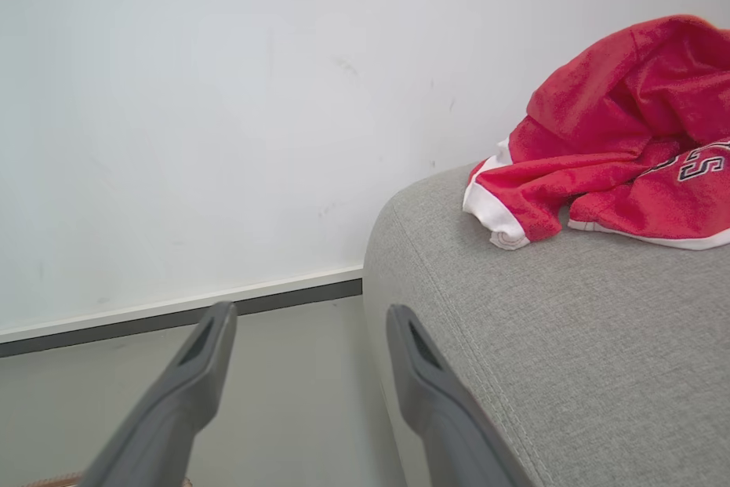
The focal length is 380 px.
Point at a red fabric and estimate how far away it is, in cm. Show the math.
Pixel: (680, 85)
Edge pixels: (642, 23), (646, 236)
Size in the image = √((646 − 642)² + (236 − 23)²) = 213 px
Real size ≈ 12.8 cm
Distance = focal length × real size / size in the image = 380 × 12.8 / 213 = 22.8 cm
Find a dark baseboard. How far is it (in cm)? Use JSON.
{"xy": [342, 289], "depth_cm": 79.7}
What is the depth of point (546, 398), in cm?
19.7
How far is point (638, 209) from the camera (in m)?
0.235
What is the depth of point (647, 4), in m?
0.525
